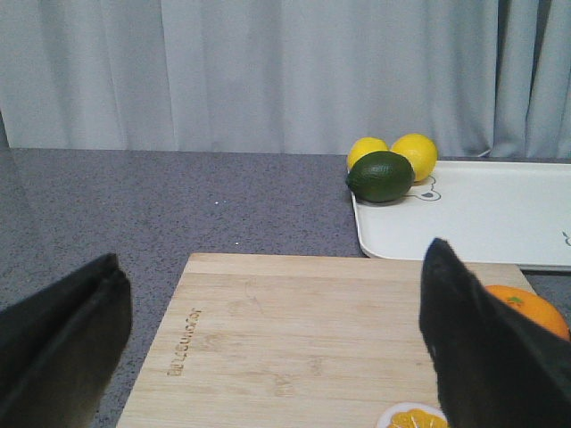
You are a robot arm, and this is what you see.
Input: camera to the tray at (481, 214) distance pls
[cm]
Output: 55.4 cm, roughly.
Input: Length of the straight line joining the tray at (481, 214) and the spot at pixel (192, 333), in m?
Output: Best guess: 0.388 m.
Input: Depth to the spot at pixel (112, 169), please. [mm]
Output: Its depth is about 680 mm.
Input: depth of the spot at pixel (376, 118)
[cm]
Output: Estimated at 70.7 cm.
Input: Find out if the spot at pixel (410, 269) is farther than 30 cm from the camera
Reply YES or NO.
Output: YES.
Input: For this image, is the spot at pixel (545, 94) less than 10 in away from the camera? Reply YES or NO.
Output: NO.
